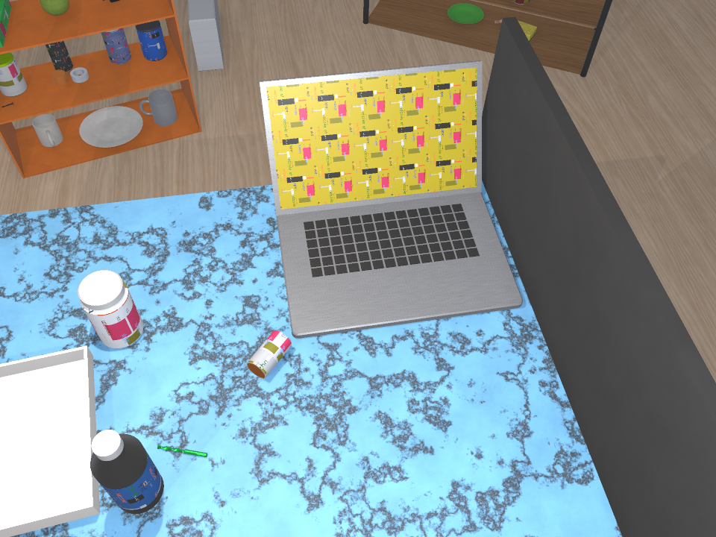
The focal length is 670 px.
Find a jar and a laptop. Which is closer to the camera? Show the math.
Jar: at (110, 309), depth ≈ 87.6 cm
Laptop: at (383, 198), depth ≈ 110.8 cm
Comparison: 87.6 < 110.8
Closer to the camera: jar
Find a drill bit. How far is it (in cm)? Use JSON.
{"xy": [184, 451], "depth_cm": 85.5}
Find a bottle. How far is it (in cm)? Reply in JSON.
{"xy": [126, 471], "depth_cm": 73.0}
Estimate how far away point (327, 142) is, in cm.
105.6
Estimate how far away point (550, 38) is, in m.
2.572
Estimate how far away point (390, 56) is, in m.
2.494
